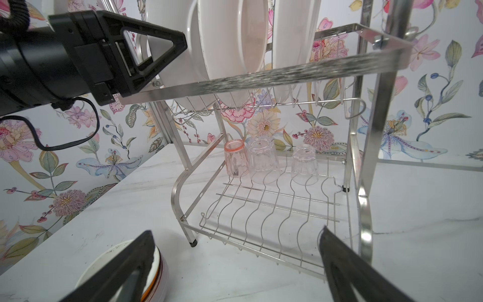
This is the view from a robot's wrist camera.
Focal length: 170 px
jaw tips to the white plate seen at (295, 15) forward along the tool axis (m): 0.106
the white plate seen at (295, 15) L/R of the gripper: right
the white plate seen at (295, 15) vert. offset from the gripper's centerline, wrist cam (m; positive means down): -0.113
